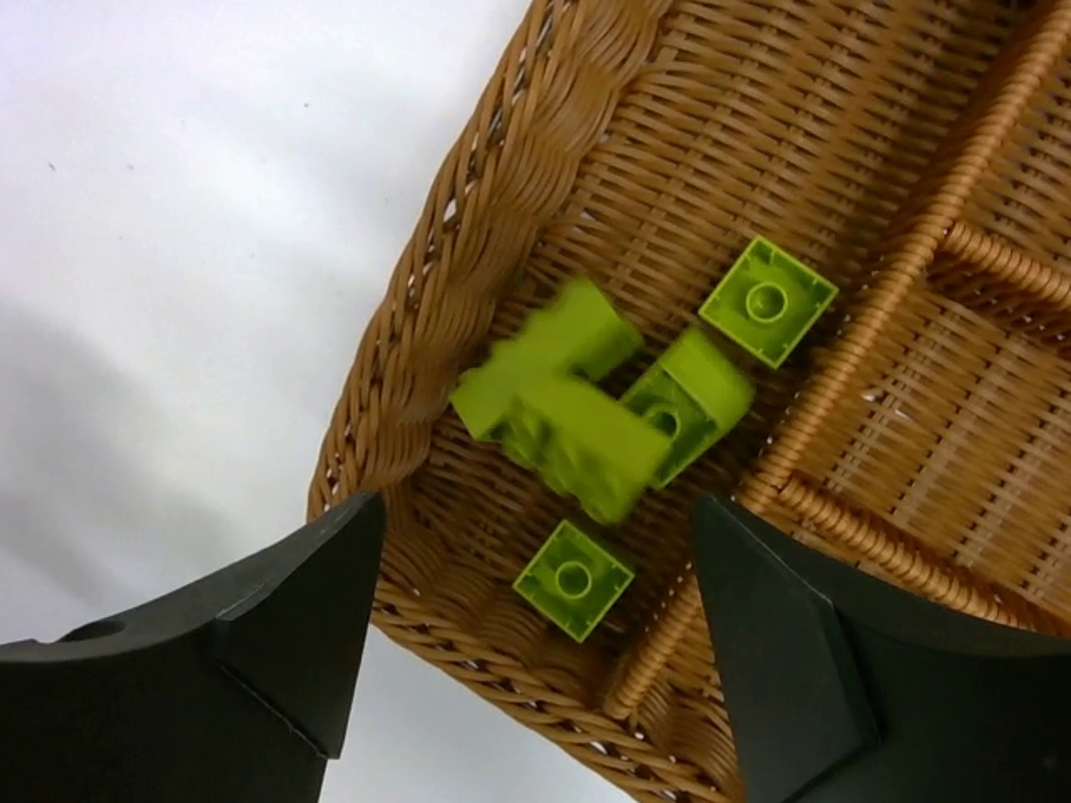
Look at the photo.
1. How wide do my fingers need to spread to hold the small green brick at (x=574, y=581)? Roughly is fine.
roughly 0.03 m
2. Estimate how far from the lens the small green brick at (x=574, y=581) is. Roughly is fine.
Maybe 0.24 m.
